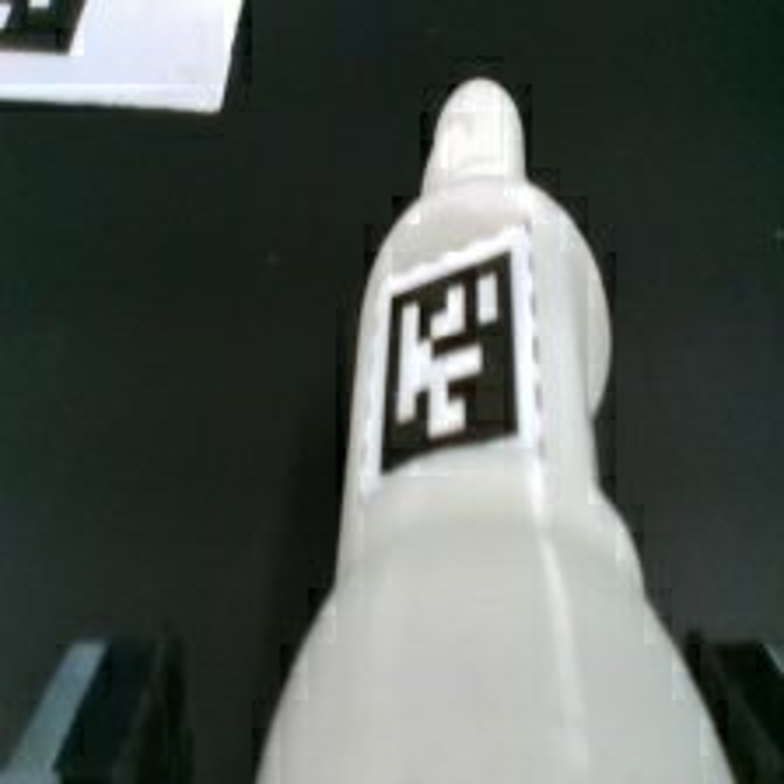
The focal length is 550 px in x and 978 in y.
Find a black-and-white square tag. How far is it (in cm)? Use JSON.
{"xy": [449, 351], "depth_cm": 8.1}
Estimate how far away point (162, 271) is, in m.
0.141
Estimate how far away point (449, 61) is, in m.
0.160
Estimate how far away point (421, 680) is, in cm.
5.5
